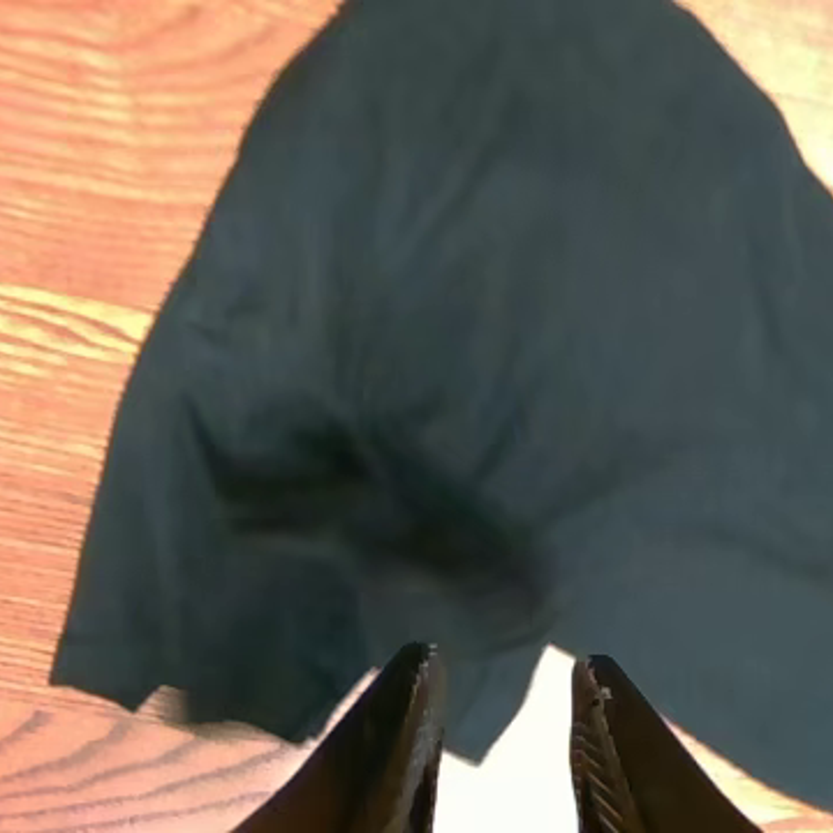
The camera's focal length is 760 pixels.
Prompt: Which side of the fingers is the black garment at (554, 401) on, and how far over?
Response: right 1.7 cm

Prompt: Find the distance between the black garment and the camera.
(A) 30.9 cm (B) 60.5 cm
Response: A

